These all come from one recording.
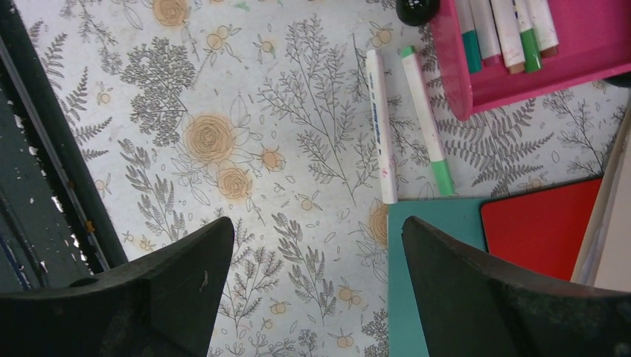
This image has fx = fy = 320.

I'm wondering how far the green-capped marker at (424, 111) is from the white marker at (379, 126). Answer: 37 mm.
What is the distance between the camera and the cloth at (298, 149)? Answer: 268 mm.
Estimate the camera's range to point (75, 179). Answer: 276 mm.
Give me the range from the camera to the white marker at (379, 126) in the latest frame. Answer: 254 mm.
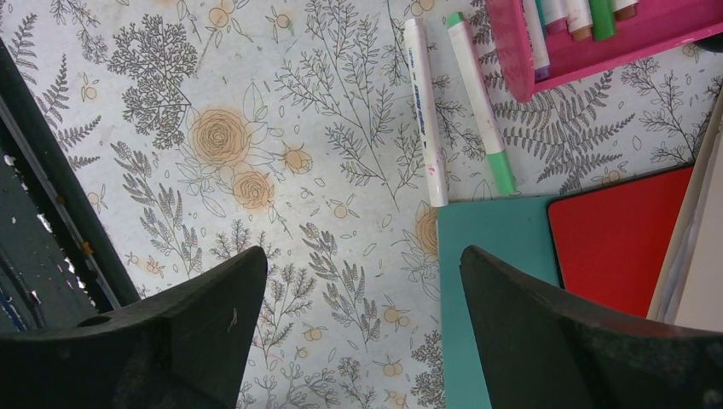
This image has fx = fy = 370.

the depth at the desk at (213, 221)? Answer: 267 mm.
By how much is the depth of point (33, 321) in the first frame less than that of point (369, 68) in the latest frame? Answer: 197 mm.
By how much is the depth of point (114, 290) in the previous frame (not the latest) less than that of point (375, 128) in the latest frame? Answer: 189 mm.
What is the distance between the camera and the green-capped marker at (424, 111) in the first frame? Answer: 253 mm.
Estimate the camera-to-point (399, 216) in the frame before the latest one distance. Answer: 273 mm.
